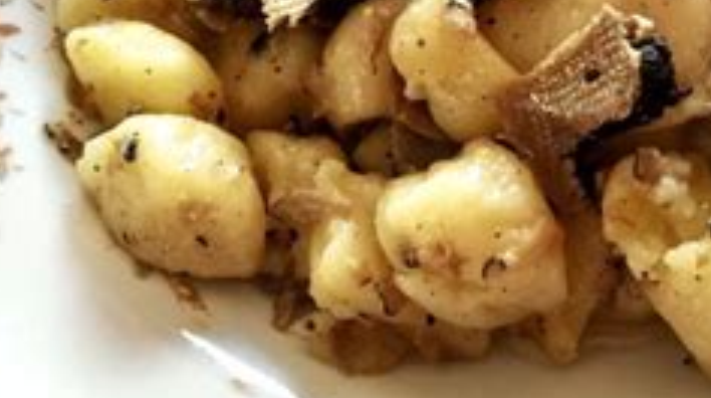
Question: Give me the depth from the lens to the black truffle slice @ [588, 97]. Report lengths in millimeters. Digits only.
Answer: 426

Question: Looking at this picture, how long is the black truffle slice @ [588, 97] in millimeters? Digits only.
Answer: 28

